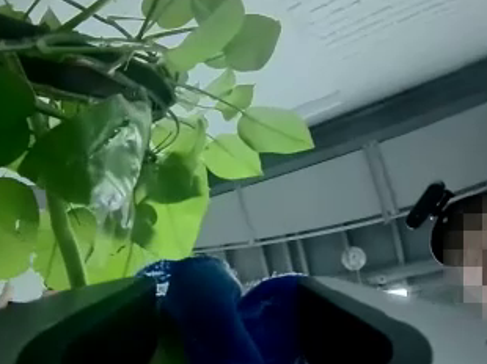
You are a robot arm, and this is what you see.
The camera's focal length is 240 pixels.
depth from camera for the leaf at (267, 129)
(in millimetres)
Its depth is about 483 mm.
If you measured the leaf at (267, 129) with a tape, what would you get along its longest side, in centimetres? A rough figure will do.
Somewhere around 15 cm.
